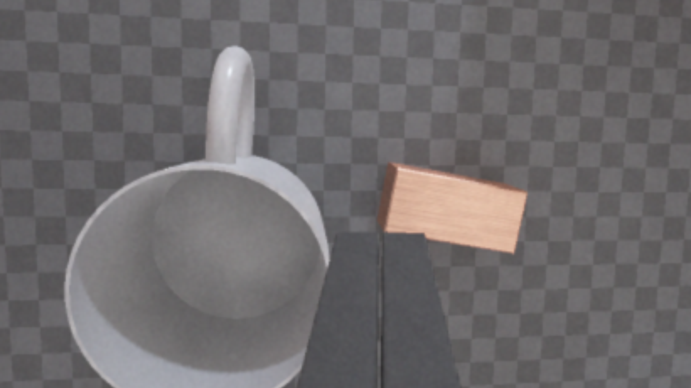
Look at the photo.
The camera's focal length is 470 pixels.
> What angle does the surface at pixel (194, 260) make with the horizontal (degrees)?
0 deg
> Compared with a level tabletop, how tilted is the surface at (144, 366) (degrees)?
89 deg
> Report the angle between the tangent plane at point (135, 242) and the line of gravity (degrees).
2 deg
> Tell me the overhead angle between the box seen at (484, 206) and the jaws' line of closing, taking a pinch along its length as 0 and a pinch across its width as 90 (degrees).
11 deg
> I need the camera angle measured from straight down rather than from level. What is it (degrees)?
10 deg
